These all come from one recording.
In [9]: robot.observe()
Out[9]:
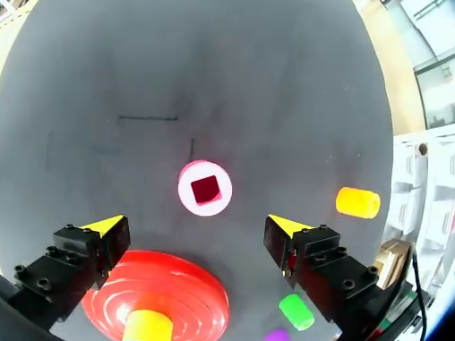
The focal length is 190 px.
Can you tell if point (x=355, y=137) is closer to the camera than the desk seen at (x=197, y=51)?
No
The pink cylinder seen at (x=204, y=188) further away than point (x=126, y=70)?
No
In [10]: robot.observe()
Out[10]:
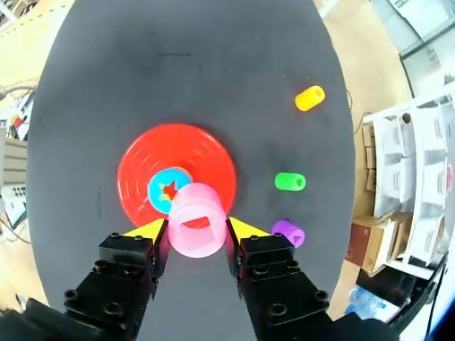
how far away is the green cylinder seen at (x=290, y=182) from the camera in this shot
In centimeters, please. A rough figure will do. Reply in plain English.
26 centimeters from the camera.
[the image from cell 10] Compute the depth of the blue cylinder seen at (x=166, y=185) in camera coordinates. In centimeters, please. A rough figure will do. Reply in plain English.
24 centimeters from the camera.
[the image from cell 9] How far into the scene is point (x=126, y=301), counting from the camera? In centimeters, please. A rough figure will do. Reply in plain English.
The camera is 14 centimeters from point (x=126, y=301).
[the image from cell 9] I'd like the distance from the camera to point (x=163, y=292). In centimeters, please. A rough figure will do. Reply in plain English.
Depth: 14 centimeters.
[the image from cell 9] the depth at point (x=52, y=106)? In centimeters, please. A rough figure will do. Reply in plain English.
Estimated at 14 centimeters.
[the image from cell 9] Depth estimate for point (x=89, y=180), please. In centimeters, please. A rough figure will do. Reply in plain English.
Point (x=89, y=180) sits about 15 centimeters away.
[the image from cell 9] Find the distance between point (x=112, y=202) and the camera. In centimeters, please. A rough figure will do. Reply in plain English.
16 centimeters.
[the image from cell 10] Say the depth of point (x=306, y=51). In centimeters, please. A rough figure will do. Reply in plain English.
It's about 32 centimeters away.
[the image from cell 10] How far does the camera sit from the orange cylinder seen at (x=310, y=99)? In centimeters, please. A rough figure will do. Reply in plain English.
I'd estimate 28 centimeters.
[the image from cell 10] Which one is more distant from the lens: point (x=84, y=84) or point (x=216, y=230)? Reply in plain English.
Point (x=84, y=84) is more distant.
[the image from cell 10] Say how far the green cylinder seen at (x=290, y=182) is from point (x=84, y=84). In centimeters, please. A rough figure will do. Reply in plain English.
I get 38 centimeters.
